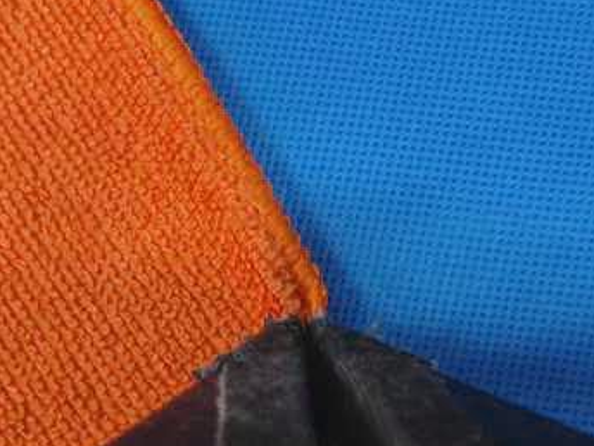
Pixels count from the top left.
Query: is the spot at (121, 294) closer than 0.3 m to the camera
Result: yes
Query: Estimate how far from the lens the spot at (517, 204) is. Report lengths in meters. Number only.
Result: 0.159
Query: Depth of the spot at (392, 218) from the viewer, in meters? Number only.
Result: 0.157
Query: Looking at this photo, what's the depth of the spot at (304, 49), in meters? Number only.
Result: 0.161
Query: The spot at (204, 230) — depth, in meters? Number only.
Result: 0.167
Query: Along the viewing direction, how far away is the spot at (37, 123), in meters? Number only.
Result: 0.168
